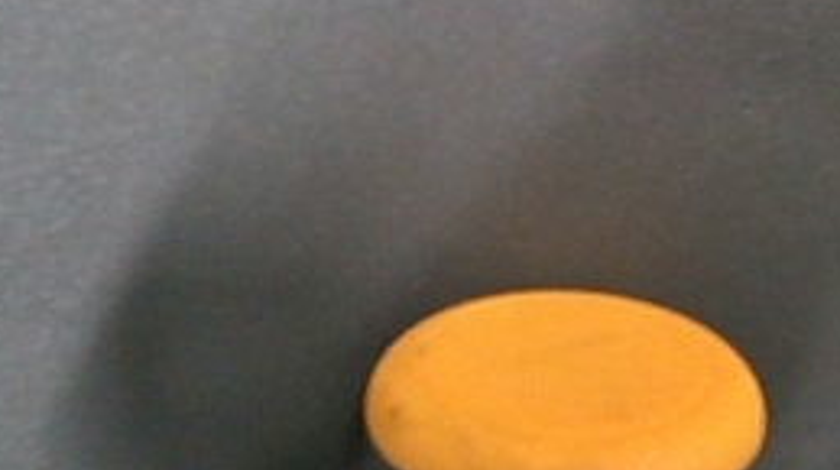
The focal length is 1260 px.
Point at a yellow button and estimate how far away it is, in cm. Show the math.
Position in the image: (552, 410)
Opposite edges: (368, 410), (763, 410)
Size in the image = 763 − 368 = 395 px
Actual size ≈ 3.9 cm
Depth = focal length × actual size / size in the image = 1260 × 3.9 / 395 = 12.4 cm
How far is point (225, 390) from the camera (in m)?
0.14
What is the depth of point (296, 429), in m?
0.14
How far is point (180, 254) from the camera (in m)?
0.14
